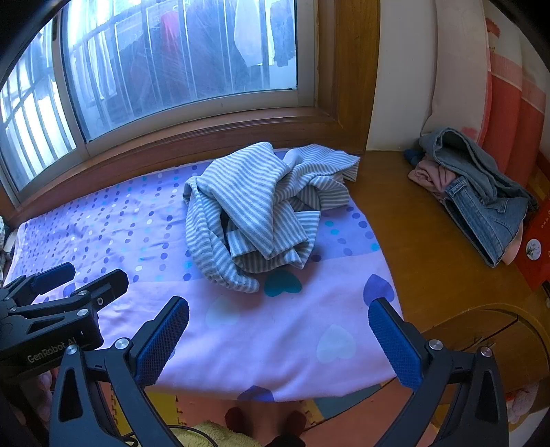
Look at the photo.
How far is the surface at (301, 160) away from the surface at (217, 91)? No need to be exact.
It's about 12 inches.
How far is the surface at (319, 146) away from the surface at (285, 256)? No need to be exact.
It's about 11 inches.
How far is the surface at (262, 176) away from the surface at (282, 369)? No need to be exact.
It's about 8 inches.
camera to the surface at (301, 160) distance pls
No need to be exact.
Somewhere near 13 inches.
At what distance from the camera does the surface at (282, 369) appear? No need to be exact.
Close to 7 inches.
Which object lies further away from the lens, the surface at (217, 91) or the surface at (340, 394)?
My answer is the surface at (217, 91).
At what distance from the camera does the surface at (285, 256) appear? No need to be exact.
8 inches.
